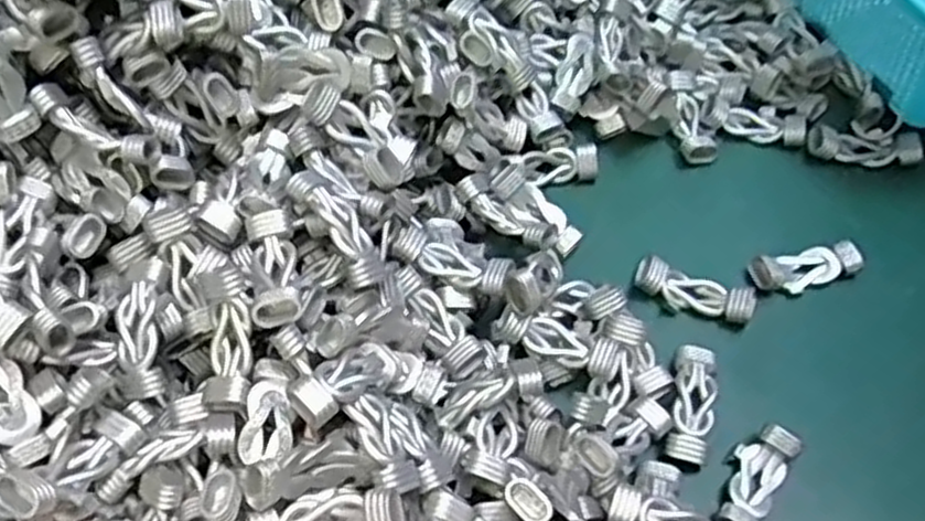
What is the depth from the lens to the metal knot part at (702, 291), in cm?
32.1
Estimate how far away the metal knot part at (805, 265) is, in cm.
32.6
